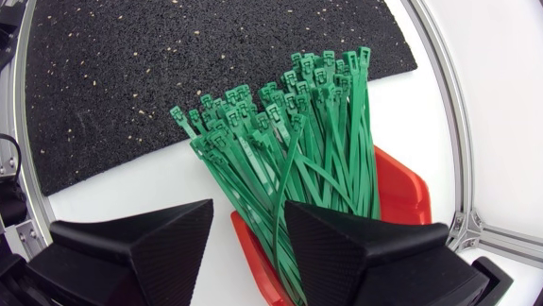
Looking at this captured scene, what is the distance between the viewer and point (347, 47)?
24.1cm

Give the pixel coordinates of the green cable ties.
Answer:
(310, 130)

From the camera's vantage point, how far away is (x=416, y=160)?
0.289 meters

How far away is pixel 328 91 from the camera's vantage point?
12.4 cm

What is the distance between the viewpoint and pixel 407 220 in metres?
0.158

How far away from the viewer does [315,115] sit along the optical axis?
0.150 metres

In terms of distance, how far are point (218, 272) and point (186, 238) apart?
0.604ft

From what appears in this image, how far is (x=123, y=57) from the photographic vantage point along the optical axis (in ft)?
0.590

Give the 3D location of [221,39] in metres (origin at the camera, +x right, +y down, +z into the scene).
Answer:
(-0.052, -0.124, 0.205)

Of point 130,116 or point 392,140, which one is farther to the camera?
point 392,140

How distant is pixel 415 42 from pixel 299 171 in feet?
1.176

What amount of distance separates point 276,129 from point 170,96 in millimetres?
124

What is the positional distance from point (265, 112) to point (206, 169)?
107 millimetres

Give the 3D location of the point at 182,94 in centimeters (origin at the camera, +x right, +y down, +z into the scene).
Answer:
(-8.9, -5.9, 19.8)

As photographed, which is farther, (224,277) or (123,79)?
(224,277)

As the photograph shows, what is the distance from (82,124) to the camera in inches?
6.71

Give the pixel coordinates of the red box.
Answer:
(404, 193)

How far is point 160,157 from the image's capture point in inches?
7.87

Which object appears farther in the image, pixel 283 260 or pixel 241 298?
pixel 241 298
